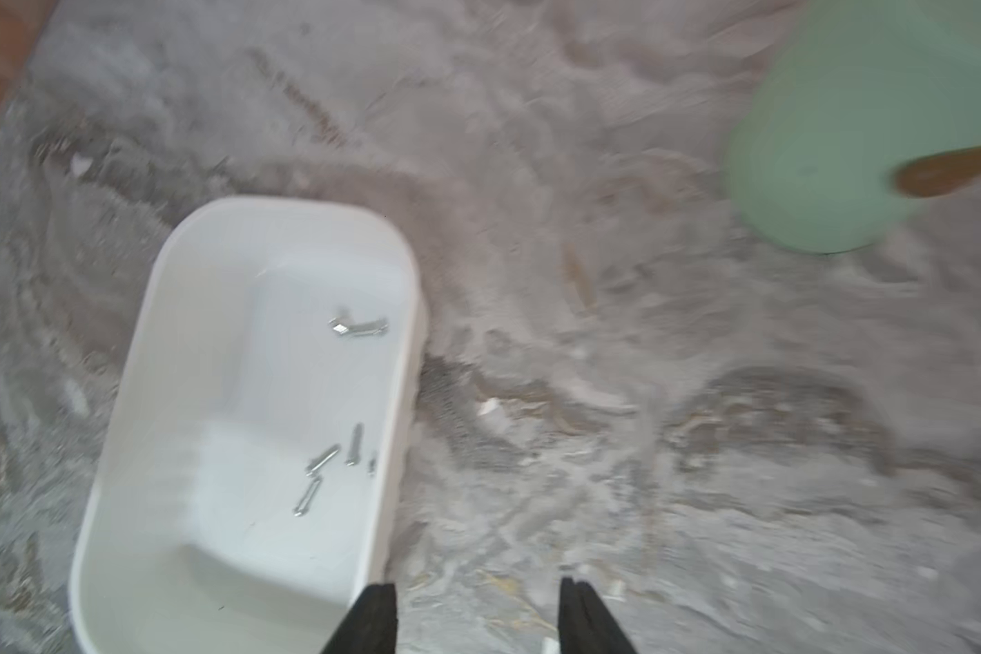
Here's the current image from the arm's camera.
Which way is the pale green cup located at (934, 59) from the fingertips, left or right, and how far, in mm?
right 156mm
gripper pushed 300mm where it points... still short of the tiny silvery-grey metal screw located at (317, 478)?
no
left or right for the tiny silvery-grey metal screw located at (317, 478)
left
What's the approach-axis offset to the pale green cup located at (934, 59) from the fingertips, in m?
0.123m
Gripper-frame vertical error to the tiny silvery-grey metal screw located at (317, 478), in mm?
down 115mm
